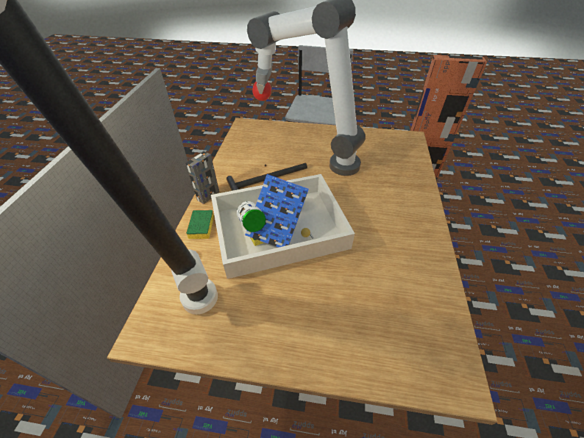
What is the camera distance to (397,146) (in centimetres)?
140.3

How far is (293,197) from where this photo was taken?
3.237 ft

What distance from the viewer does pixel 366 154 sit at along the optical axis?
1362 millimetres

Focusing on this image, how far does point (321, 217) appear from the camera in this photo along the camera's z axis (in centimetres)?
110.2

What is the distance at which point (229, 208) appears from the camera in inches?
44.29

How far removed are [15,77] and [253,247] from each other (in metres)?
0.716

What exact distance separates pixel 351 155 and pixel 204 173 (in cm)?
54.4

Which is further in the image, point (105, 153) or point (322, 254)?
point (322, 254)

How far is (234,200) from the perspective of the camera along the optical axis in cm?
110.8

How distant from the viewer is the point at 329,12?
912 millimetres

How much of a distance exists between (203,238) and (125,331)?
345mm

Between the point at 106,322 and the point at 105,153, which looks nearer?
the point at 105,153

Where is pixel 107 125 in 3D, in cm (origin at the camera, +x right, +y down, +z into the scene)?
(-68.5, -34.9, 116.8)

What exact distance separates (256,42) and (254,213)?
0.630 m

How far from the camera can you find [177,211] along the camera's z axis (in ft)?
5.872

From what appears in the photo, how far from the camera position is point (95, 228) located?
1.165m

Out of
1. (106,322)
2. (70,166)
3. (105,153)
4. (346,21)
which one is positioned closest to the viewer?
(105,153)

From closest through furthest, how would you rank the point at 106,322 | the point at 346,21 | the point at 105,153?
the point at 105,153 → the point at 346,21 → the point at 106,322

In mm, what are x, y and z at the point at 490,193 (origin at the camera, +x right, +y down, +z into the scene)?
(1579, -202, 2503)

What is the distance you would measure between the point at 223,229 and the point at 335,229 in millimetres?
378

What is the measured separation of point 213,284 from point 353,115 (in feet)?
2.459

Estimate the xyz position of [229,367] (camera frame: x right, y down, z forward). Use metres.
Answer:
(-0.151, 0.360, 0.763)
